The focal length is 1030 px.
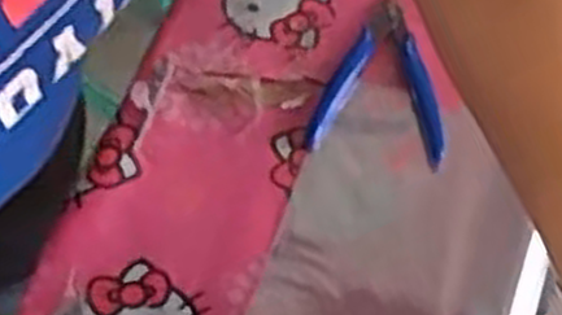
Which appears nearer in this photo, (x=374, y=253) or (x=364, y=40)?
(x=374, y=253)

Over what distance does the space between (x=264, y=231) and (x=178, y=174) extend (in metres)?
0.064

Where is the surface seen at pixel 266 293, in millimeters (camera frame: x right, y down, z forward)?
(-8, 79, 594)

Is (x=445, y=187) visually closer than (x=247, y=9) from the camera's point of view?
Yes

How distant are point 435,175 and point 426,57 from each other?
0.082 m

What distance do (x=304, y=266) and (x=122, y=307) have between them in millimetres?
106

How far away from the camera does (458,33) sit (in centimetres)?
39.4

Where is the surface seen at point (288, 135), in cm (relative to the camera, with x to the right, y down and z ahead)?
(0.5, -1.4, 63.7)

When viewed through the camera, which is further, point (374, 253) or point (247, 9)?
point (247, 9)

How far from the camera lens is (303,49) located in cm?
66.6

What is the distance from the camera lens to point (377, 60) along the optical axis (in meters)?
0.659

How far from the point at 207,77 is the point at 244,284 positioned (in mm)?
139

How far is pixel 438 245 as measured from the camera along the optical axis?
0.601 m

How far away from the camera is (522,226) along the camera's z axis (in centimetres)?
59.7

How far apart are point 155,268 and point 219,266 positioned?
3.7 centimetres

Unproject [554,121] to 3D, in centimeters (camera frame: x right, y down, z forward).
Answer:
(10.9, -1.5, 40.4)

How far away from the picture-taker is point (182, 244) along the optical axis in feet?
1.989

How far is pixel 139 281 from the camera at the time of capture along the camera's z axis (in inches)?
23.56

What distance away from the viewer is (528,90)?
40.0cm

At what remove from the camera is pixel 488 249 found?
0.597 m

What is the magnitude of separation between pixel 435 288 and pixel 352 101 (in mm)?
132
